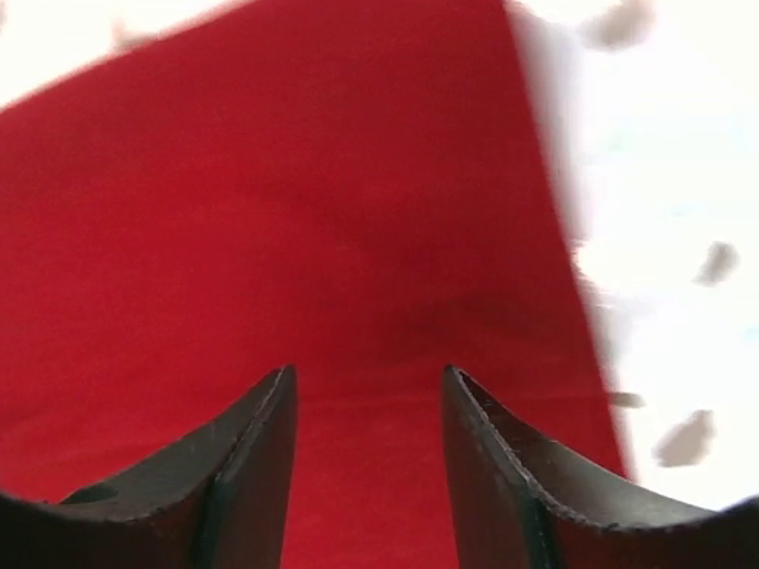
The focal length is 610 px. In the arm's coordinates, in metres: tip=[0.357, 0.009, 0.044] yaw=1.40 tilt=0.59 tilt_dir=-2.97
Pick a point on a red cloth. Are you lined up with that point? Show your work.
Red cloth: pixel (303, 180)
Where the gripper would land: (394, 331)
Error right in the image ≈ -0.026 m
Error up in the image ≈ 0.045 m
Image right, in the arm's axes = (cos(yaw), sin(yaw)) = (cos(1.40), sin(1.40)) = (0.170, 0.985)
Image up, in the arm's axes = (-sin(yaw), cos(yaw)) = (-0.985, 0.170)
Move = error right * image right + error up * image up = -0.026 * (0.170, 0.985) + 0.045 * (-0.985, 0.170) = (-0.049, -0.018) m
Goal = tip + move = (0.357, 0.009) + (-0.049, -0.018) = (0.308, -0.009) m
Distance to move = sqrt((-0.049)^2 + (-0.018)^2) = 0.052 m
Lined up (within 0.02 m)? 0.052 >= 0.02, so no
